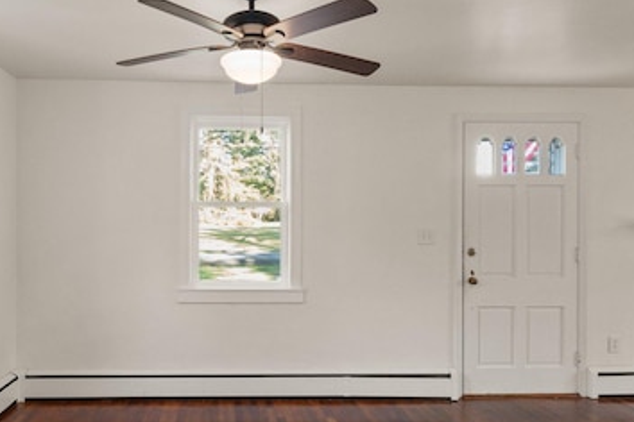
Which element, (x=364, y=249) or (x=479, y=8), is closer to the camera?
(x=479, y=8)

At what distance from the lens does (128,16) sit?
311 cm

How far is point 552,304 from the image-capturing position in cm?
511

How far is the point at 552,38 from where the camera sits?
12.3 feet

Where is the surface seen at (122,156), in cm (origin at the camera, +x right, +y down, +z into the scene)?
(-151, -42, 458)

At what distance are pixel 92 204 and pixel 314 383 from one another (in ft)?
7.25

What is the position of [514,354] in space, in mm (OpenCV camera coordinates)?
(1543, 1143, 5070)

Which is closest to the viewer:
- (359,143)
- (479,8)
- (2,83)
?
(479,8)

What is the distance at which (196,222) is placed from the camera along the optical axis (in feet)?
15.5

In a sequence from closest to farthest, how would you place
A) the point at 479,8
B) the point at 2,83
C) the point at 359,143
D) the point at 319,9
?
the point at 319,9, the point at 479,8, the point at 2,83, the point at 359,143

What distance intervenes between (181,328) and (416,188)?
215cm

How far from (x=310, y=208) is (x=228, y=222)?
2.18 ft

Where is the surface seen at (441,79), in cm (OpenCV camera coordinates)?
(92, -99, 474)

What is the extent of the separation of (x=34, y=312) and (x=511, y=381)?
12.4ft

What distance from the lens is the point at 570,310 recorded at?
512 centimetres

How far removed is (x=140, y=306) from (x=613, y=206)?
3837 millimetres

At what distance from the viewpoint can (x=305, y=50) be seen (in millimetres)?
2697

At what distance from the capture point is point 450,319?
16.3 feet

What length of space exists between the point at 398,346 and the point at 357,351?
329 millimetres

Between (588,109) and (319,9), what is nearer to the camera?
(319,9)

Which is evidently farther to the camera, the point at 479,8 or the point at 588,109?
the point at 588,109

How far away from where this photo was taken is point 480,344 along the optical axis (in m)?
5.03

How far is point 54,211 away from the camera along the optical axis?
14.7 ft
